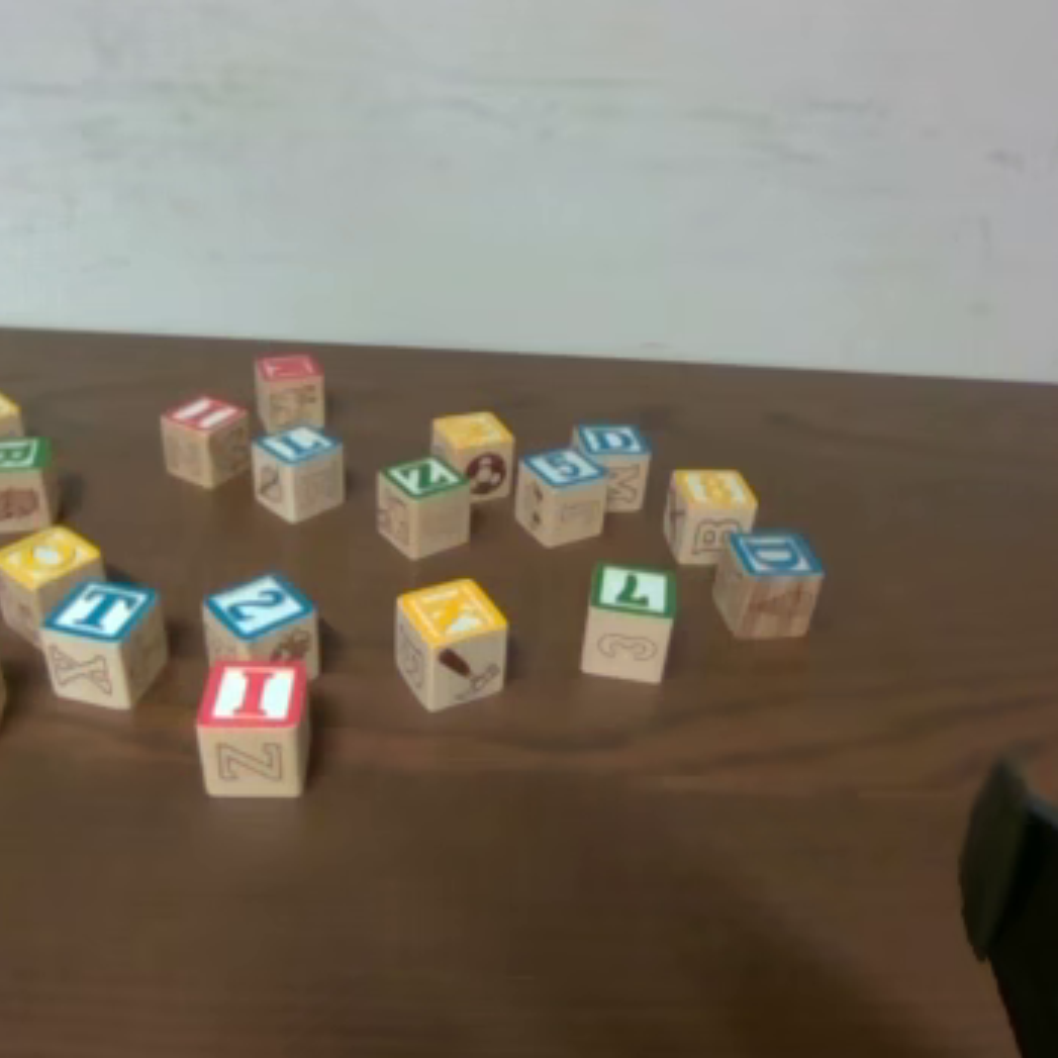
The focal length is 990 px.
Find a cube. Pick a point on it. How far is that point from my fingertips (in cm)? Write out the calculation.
Where the fingertips would meet: at (458, 903), depth ≈ 9.5 cm
Cube: at (453, 632), depth ≈ 32.9 cm
Forward = object depth - fingertip depth = 32.9 - 9.5 = 23.4 cm
Right of the fingertips ≈ -0.2 cm
Down from the fingertips ≈ -0.5 cm
Distance = √(forward² + right² + down²) = √(23.4² + (-0.2)² + (-0.5)²) = 23.4 cm
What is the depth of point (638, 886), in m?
0.282
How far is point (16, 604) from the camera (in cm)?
35.2
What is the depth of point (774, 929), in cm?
27.2
